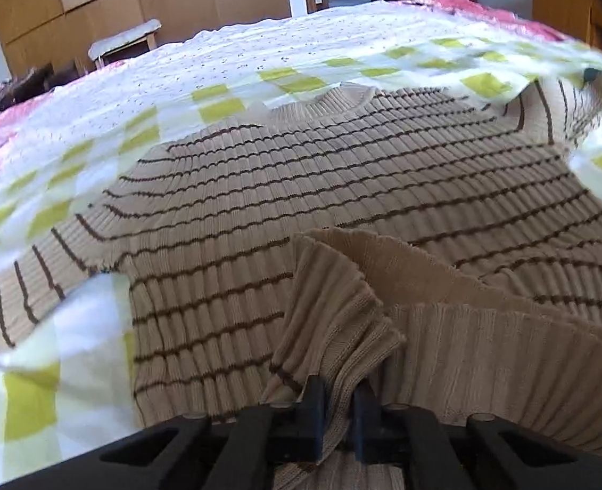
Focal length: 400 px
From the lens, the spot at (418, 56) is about 60.0 cm away.
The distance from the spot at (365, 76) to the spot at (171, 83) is 39.1 cm.
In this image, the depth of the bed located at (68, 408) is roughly 20.4 cm.
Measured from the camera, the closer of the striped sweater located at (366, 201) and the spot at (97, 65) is the striped sweater located at (366, 201).
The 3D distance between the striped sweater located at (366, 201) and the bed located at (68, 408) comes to 24.9 cm.
